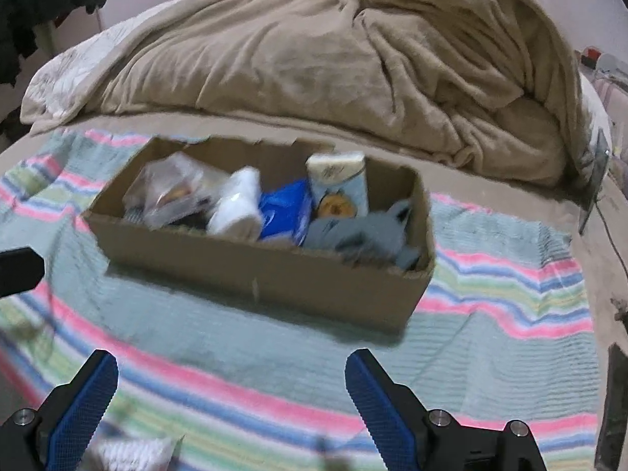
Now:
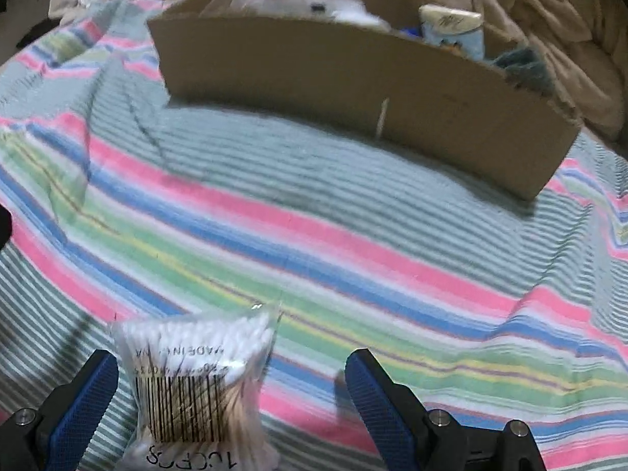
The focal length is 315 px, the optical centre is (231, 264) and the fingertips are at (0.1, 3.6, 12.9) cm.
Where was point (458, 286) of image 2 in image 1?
[312, 414]
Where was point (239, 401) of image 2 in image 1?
out of view
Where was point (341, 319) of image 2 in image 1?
[224, 438]
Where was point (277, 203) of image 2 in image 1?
[178, 362]
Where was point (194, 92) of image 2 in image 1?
[125, 261]
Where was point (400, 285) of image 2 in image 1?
[266, 416]
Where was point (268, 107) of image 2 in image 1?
[178, 278]
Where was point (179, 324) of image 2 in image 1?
[115, 444]
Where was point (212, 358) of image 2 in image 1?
[134, 465]
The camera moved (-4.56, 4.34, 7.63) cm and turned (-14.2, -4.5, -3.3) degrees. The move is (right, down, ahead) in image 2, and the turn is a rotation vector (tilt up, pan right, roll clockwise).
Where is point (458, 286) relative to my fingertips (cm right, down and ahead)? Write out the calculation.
Match in image 1: (312, 414)
Lens distortion: too large to triangulate
Estimated depth ≈ 12.4 cm
Right of the camera ≈ 11.0 cm
Down from the camera ≈ 1.1 cm
Offset = (right, down, depth) − fingertips = (11.0, 1.1, 12.4) − (0.1, 3.6, 12.9) = (10.9, -2.5, -0.5) cm
Between the fingers? no
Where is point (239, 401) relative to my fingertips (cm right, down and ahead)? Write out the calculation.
Match in image 1: out of view, so can't triangulate
Estimated depth ≈ 11.1 cm
Right of the camera ≈ 0.3 cm
Down from the camera ≈ 5.1 cm
Offset = (right, down, depth) − fingertips = (0.3, 5.1, 11.1) − (0.1, 3.6, 12.9) = (0.2, 1.5, -1.8) cm
Between the fingers? yes
